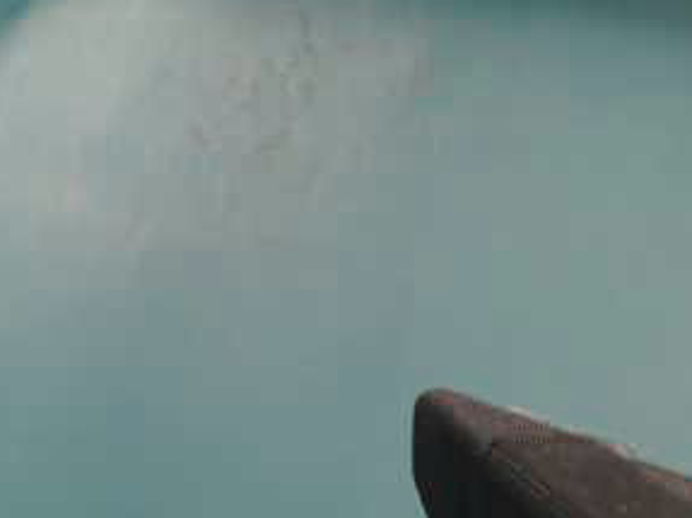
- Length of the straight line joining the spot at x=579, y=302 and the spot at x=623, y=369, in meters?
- Best guess: 0.016 meters.
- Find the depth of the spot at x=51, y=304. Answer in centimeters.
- Depth: 28.4 centimeters.
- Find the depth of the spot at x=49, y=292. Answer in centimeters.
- 28.5 centimeters, roughly.
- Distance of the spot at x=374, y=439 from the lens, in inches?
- 11.0 inches, roughly.
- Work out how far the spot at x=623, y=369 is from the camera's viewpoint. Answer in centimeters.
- The depth is 29.6 centimeters.
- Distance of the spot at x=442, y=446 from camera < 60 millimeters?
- No
